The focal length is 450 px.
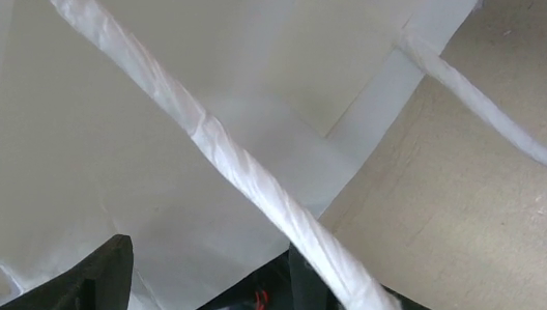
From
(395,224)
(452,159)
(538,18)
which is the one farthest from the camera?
(395,224)

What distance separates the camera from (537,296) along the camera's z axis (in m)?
0.24

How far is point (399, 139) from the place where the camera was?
30.0 centimetres

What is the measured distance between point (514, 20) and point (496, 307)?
149mm

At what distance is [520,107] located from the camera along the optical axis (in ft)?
0.77

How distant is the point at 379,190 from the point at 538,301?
113 mm

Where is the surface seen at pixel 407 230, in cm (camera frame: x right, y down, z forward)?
(8.6, 5.0, 30.1)

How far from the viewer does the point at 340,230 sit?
35.5cm

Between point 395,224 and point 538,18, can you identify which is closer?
point 538,18

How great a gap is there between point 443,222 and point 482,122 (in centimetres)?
6.3

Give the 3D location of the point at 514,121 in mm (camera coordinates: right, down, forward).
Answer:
(115, -15, 234)

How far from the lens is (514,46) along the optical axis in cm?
23.6

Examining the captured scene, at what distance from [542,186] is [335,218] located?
0.16 m

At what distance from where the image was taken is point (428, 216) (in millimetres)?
287

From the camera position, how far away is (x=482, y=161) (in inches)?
10.00

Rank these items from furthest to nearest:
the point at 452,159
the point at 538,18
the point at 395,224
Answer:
the point at 395,224
the point at 452,159
the point at 538,18

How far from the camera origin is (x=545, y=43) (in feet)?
0.73

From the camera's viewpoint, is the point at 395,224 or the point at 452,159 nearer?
the point at 452,159

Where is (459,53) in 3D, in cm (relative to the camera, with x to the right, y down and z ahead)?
(9.8, -5.3, 25.8)

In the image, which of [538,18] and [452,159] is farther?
[452,159]

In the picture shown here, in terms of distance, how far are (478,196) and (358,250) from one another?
0.11 metres

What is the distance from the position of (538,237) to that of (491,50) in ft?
0.32

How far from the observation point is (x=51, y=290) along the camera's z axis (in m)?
0.09
